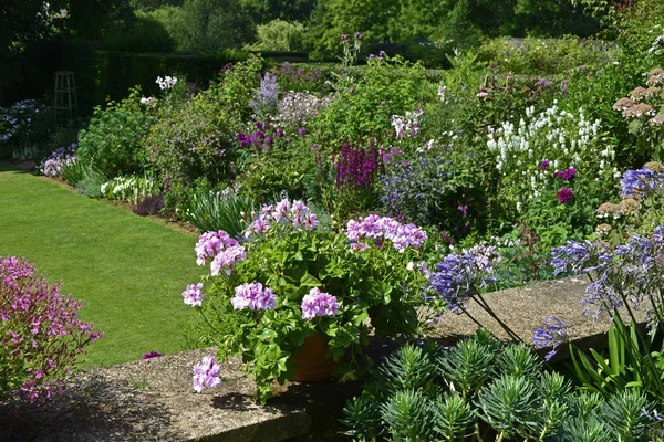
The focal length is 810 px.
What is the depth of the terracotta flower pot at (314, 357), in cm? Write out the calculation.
Edge pixels: (316, 332), (316, 381)
True size ≈ 17.8 cm
Size in pixels = 381 - 332 = 49 px
Distance = focal length * true size / size in pixels = 810 * 17.8 / 49 = 294.2 cm
